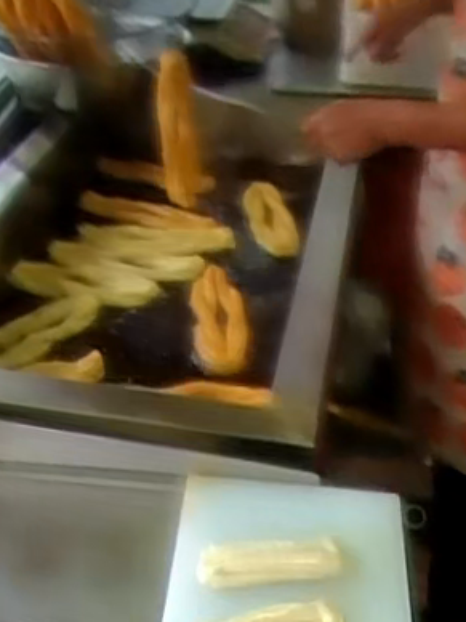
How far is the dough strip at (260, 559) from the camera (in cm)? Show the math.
Edges: (196, 567), (341, 556)
True size: about 11.2 cm
Apparent size = sqrt((341 - 196)^2 + (567 - 556)^2) = 145 px
Focal length: about 920 px
Distance = focal length * true size / apparent size = 920 * 11.2 / 145 = 71.1 cm
